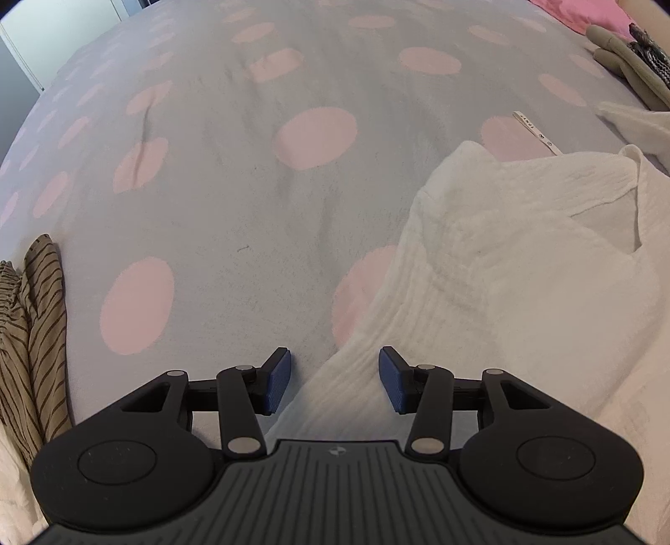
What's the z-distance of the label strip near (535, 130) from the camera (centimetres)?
22.9 cm.
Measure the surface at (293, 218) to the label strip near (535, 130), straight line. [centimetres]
24.1 cm.
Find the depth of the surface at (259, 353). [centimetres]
17.2 cm.
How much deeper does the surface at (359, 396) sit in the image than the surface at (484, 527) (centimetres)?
11.9 cm.
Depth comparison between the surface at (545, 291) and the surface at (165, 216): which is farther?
The surface at (165, 216).
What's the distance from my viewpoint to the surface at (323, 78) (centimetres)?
27.2 cm.
